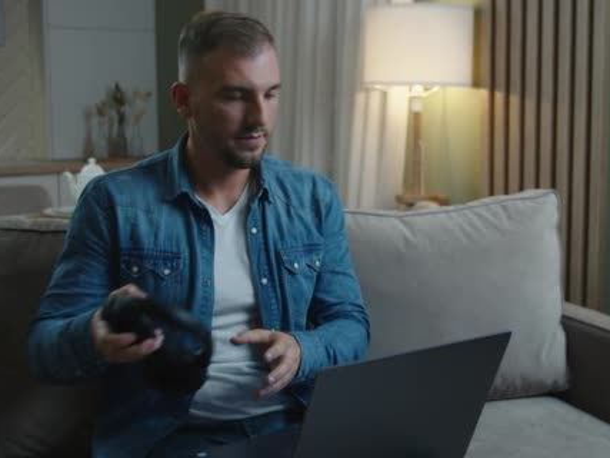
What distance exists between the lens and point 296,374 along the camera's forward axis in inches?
57.0

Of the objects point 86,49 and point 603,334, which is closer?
point 603,334

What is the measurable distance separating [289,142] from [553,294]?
2.40 m

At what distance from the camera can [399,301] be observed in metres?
1.87

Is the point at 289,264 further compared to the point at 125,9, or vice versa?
the point at 125,9

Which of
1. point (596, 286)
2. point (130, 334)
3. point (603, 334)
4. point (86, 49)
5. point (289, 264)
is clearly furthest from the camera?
point (86, 49)

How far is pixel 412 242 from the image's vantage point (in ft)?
6.28

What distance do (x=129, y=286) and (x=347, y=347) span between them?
1.64 feet

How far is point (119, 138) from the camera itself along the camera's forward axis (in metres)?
5.33

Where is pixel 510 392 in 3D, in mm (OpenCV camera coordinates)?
(441, 351, 1964)

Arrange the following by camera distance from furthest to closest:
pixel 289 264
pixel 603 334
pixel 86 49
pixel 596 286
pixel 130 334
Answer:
1. pixel 86 49
2. pixel 596 286
3. pixel 603 334
4. pixel 289 264
5. pixel 130 334

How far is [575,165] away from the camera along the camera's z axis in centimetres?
285

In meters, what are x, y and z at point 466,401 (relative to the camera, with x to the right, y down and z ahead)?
(0.23, 0.24, 1.30)

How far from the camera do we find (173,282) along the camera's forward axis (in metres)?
1.56

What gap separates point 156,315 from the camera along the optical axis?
1163mm

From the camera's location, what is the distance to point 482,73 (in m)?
3.37

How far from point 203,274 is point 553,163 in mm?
1760

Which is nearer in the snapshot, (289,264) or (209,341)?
(209,341)

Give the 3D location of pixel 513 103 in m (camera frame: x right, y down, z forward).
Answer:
(0.72, -0.43, 3.17)

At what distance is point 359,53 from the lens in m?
3.62

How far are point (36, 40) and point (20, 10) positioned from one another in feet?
0.58

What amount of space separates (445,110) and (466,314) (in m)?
1.86

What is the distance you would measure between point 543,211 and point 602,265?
85cm
